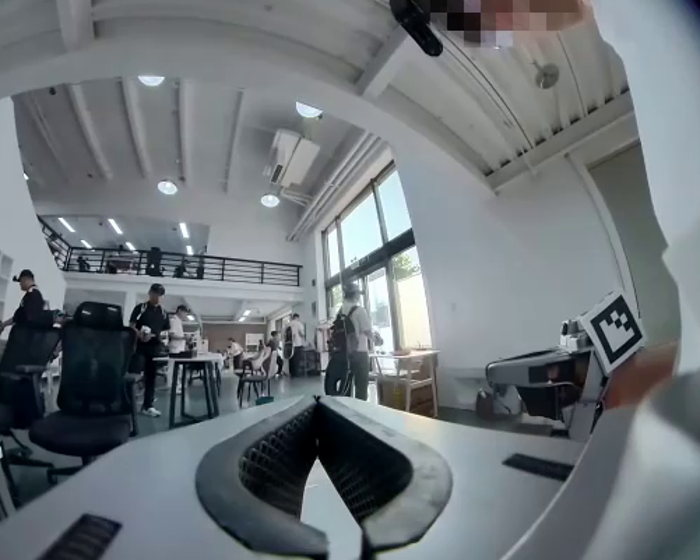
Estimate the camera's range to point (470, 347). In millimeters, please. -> 2564 mm.
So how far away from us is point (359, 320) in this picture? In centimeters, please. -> 234.8 cm.
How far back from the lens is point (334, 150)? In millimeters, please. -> 5496 mm.
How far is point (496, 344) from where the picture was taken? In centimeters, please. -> 229.3 cm.
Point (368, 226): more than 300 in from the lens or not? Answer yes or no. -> No.
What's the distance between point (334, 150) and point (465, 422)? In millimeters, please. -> 6482 mm.
